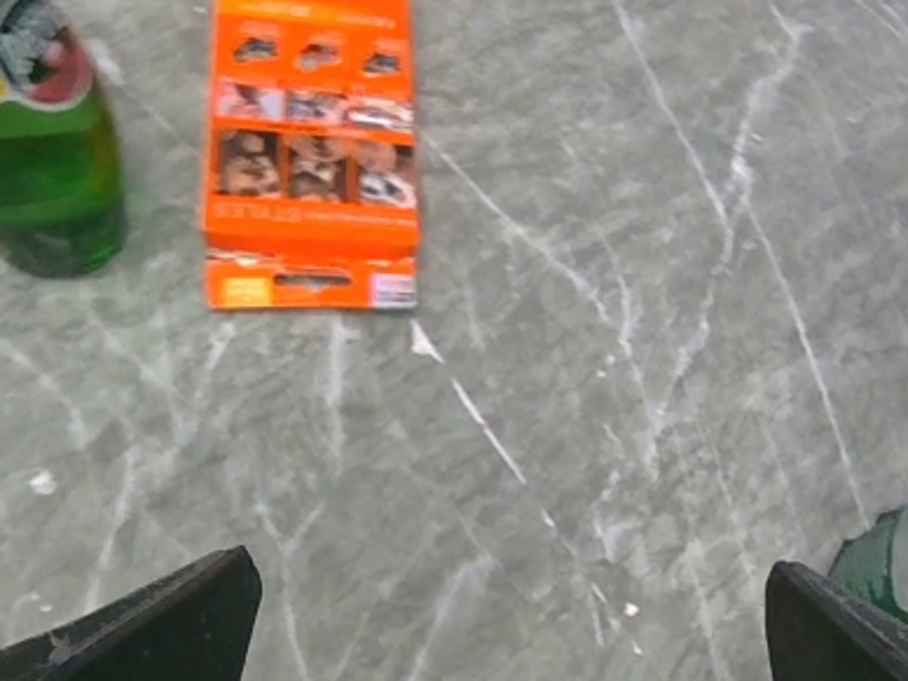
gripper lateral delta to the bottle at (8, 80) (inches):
left: 7
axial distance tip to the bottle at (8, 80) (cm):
22
